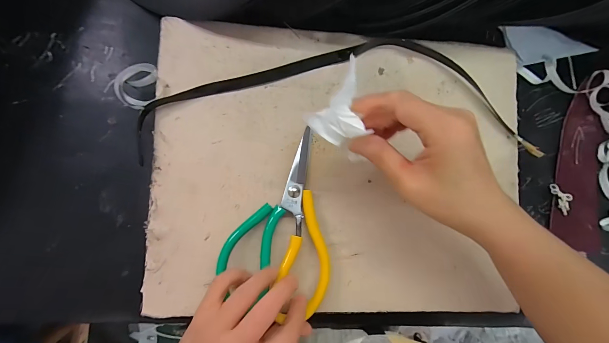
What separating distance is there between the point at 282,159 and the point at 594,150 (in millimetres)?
408

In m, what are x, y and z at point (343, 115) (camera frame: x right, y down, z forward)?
(0.030, -0.043, 0.207)

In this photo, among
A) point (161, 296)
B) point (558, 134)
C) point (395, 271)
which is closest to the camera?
point (161, 296)

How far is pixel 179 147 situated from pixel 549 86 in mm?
453

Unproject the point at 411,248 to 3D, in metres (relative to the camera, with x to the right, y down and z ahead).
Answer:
(0.114, 0.082, 0.287)

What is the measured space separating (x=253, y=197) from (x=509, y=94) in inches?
12.61

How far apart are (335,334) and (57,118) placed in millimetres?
388

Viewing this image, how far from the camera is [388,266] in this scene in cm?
28.7

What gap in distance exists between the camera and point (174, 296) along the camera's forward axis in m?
0.261

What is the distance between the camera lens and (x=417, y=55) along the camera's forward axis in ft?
1.000

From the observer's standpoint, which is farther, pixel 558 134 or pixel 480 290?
pixel 558 134

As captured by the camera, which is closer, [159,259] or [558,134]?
[159,259]

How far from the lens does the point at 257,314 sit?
209 millimetres

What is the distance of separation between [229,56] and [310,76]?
0.285 ft

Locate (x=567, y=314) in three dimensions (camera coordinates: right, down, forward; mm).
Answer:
(204, 111, 210)

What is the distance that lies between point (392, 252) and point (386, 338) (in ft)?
0.264

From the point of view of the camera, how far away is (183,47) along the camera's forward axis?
0.278m

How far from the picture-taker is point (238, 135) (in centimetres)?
27.8

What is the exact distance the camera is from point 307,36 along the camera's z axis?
0.961 feet

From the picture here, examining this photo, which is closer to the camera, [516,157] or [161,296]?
[161,296]

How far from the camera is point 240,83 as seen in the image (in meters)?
0.281

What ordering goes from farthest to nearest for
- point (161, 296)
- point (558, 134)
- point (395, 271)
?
1. point (558, 134)
2. point (395, 271)
3. point (161, 296)

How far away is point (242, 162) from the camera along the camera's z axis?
0.914 feet
